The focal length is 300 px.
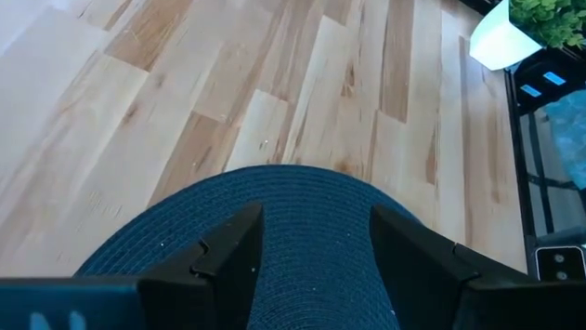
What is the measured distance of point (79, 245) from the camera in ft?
0.636

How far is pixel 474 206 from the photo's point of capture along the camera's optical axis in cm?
34.3

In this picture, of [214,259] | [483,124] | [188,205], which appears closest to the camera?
[214,259]

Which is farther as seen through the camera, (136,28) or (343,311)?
(136,28)

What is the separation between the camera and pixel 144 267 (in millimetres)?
201

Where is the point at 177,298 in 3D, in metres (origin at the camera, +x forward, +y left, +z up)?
(0.041, 0.016, -0.018)

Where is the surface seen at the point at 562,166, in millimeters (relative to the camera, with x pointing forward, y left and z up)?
(2022, -1844, -12)

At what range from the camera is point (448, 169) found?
13.69 inches

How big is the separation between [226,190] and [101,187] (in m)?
0.087

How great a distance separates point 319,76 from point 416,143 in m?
0.135

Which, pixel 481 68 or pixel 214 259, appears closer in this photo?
pixel 214 259

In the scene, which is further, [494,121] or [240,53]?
[494,121]

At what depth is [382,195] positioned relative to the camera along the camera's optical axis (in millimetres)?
297

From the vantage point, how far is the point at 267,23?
32.6 centimetres

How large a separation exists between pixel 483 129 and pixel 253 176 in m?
0.332

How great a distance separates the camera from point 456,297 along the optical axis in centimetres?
6.1

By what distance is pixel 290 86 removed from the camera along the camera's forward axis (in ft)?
1.003

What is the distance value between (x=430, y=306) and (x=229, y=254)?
0.159 ft

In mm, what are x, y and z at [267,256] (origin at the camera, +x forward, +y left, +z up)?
(235, 20, -71)

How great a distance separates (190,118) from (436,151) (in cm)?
27.5

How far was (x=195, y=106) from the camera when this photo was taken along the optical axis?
260mm

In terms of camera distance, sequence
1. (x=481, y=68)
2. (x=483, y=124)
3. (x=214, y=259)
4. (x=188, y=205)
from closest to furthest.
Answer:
(x=214, y=259), (x=188, y=205), (x=483, y=124), (x=481, y=68)

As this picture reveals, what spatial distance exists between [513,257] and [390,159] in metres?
0.185
